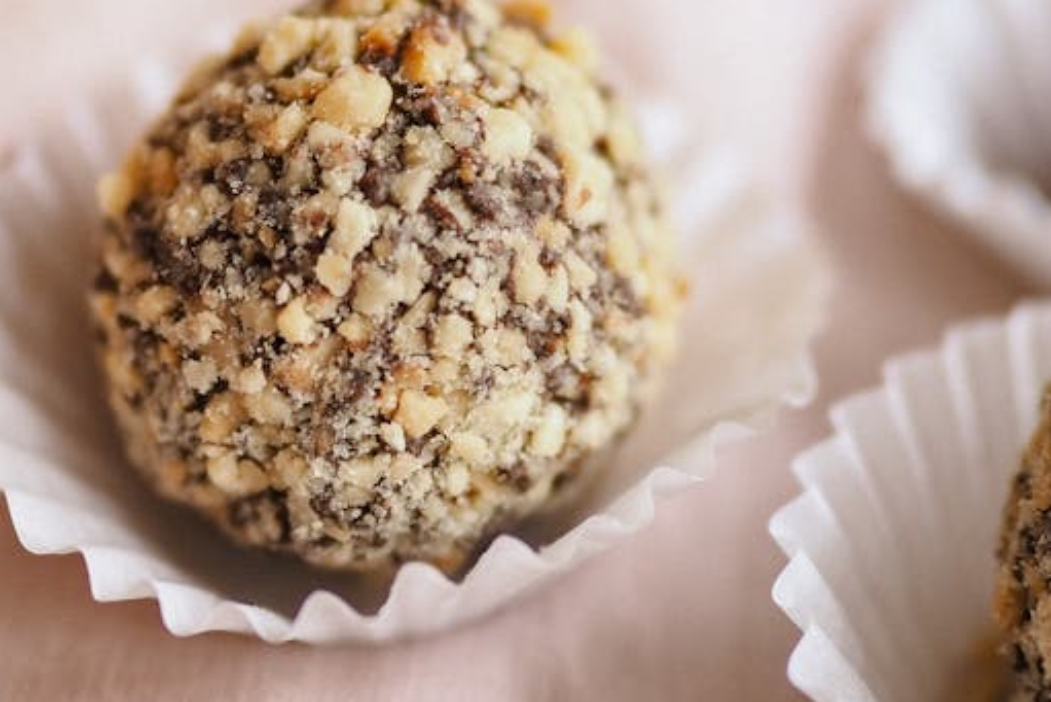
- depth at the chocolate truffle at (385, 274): 123 millimetres
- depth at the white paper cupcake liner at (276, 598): 136 millimetres
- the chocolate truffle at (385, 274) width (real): 30 millimetres
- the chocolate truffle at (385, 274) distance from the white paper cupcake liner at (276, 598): 23 millimetres
